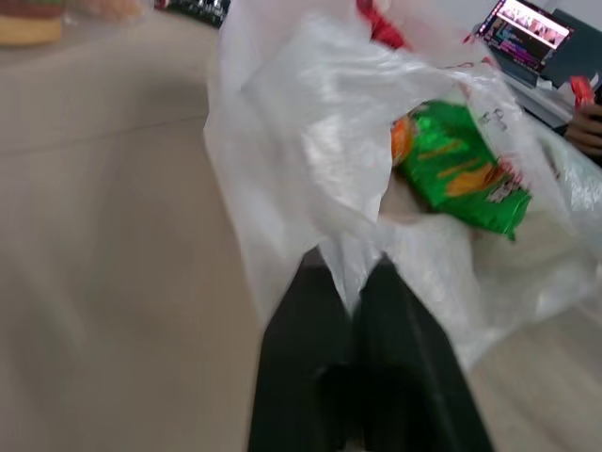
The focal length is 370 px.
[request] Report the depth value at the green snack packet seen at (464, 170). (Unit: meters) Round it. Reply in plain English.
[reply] The green snack packet seen at (464, 170) has a depth from the camera of 0.27 m.
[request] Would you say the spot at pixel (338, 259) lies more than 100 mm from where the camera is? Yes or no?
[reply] No
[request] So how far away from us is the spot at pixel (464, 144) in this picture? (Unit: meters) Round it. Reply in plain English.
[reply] From the viewpoint of this photo, the spot at pixel (464, 144) is 0.28 m away.
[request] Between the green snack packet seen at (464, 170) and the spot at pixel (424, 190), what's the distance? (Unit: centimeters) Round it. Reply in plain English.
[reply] The green snack packet seen at (464, 170) and the spot at pixel (424, 190) are 3 cm apart.
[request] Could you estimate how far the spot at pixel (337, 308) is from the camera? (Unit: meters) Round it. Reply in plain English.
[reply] Along the camera's viewing axis, the spot at pixel (337, 308) is 0.06 m out.
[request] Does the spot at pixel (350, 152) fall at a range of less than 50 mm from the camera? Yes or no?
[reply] No
